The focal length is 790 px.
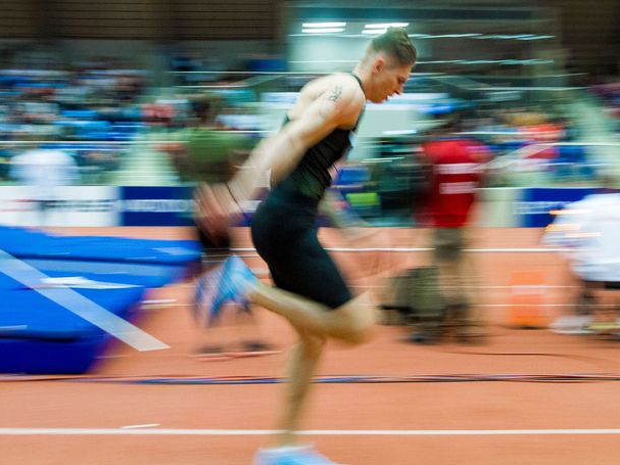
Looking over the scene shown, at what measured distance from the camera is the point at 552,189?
12.3 meters

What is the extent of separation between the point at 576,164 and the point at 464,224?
6459mm

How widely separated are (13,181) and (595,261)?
9520 mm

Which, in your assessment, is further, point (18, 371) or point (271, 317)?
point (271, 317)

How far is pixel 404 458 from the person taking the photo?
3847 mm

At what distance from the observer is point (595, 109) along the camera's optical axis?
1824 centimetres

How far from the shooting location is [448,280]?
20.9ft

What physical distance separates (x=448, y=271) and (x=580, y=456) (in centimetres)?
265

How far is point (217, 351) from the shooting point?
583 cm

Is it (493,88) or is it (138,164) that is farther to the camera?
(493,88)

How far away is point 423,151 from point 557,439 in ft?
9.14

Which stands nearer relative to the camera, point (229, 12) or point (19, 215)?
point (19, 215)

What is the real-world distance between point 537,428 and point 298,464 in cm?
151

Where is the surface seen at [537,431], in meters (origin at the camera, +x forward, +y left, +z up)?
(4.20, -1.21, -1.06)

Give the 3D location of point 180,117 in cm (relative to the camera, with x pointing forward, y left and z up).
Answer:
(1617, 264, 235)

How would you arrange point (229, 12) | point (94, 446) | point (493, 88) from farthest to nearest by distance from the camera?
point (229, 12), point (493, 88), point (94, 446)

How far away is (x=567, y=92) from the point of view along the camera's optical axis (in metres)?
18.1

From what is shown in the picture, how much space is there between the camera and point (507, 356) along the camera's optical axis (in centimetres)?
587

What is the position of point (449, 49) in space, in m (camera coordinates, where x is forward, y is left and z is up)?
(17.95, -3.17, 4.14)

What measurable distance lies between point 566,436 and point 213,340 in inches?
110

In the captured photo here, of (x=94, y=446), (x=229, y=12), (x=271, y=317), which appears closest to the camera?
(x=94, y=446)

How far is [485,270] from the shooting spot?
30.3 ft

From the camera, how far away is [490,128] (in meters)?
14.9
